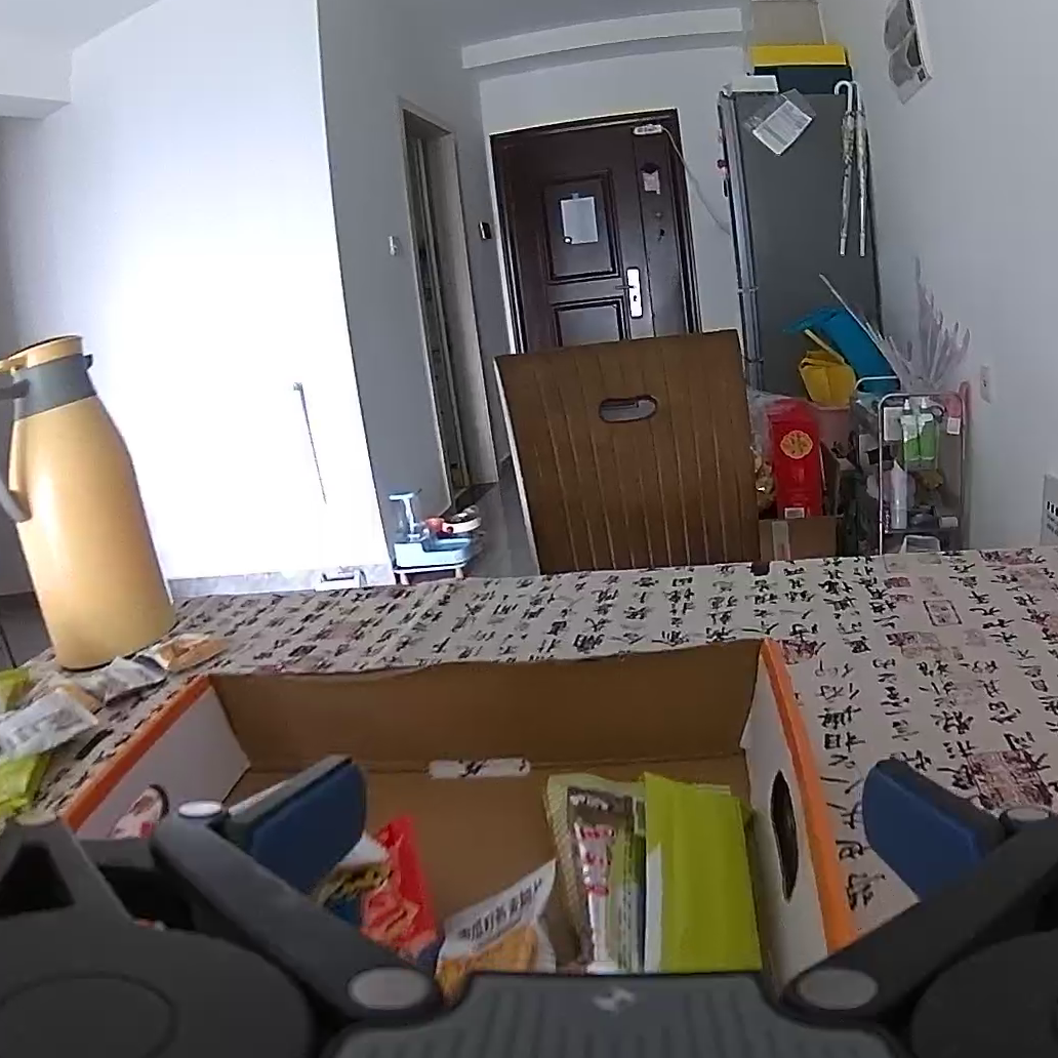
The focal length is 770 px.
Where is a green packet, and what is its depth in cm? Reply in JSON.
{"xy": [696, 869], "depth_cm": 28.1}
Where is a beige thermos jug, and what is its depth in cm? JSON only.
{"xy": [70, 495], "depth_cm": 56.1}
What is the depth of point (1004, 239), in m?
1.427
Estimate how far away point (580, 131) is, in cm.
414.5
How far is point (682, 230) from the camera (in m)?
4.336
